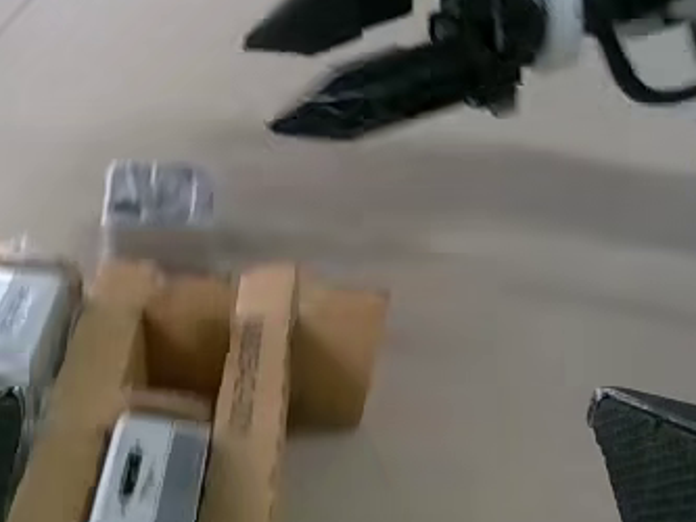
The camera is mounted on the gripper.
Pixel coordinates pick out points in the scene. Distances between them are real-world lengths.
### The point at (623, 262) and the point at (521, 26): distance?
approximately 9.8 cm

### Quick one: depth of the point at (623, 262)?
approximately 33.9 cm

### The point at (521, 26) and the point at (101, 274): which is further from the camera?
the point at (521, 26)

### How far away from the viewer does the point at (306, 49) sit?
approximately 36.6 cm

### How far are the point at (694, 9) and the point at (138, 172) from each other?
approximately 22.1 cm

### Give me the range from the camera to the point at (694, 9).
approximately 34.8 cm

